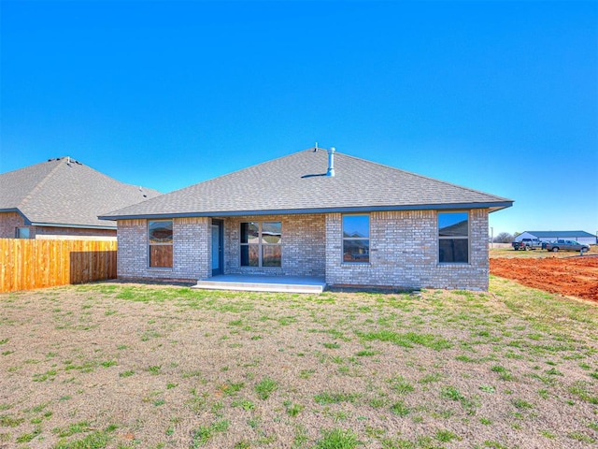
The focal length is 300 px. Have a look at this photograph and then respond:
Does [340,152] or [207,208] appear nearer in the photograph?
[207,208]

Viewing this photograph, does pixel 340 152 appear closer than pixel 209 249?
No

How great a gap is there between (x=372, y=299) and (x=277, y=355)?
187 inches

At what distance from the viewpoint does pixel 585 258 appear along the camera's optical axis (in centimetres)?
2480

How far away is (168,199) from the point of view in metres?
13.1

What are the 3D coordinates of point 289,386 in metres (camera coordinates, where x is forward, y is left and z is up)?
(3.59, 0.12, -1.94)

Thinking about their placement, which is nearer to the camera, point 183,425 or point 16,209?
point 183,425

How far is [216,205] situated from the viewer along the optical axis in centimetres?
1170

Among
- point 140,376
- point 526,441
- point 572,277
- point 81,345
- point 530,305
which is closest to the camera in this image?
point 526,441

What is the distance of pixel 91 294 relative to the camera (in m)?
9.92

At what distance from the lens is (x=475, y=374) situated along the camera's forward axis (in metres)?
3.87

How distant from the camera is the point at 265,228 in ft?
41.3

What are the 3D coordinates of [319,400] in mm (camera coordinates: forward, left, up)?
(3252, -217, -1905)

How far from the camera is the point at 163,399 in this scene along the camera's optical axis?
3.29 metres

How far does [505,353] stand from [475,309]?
3.07m

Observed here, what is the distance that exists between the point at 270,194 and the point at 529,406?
33.2ft

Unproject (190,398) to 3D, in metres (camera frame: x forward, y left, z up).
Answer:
(3.34, 1.21, -1.93)

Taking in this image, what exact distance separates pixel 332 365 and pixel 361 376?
19.4 inches

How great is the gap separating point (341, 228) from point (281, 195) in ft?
9.33

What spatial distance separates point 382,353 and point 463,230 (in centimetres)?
668

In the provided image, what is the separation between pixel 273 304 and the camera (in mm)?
8234

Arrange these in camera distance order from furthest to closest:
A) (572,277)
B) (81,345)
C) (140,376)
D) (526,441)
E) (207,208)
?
(572,277) → (207,208) → (81,345) → (140,376) → (526,441)

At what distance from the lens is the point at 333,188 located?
1166 cm
